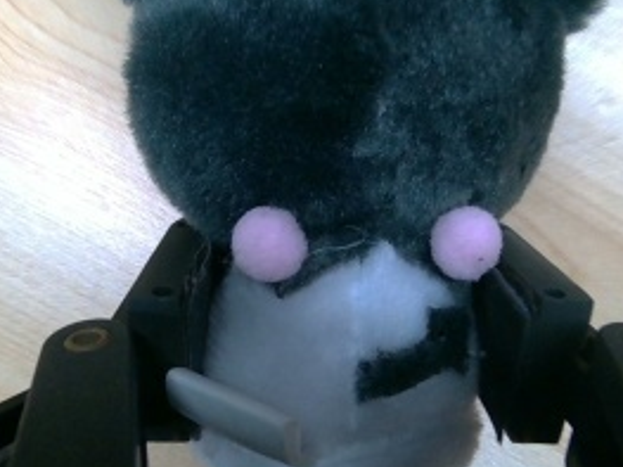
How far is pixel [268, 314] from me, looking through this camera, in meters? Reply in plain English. Pixel [268, 314] appears at a camera distance of 0.076 meters.
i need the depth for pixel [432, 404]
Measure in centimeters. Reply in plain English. Looking through the camera, pixel [432, 404] is about 7.8 centimeters away.
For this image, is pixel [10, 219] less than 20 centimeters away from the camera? Yes.
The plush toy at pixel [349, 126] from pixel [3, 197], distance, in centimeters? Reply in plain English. The estimated distance from pixel [3, 197] to the plush toy at pixel [349, 126] is 11.2 centimeters.
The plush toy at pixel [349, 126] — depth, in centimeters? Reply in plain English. From the viewpoint of this photo, the plush toy at pixel [349, 126] is 6.9 centimeters away.
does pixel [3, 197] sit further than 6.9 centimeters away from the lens Yes.
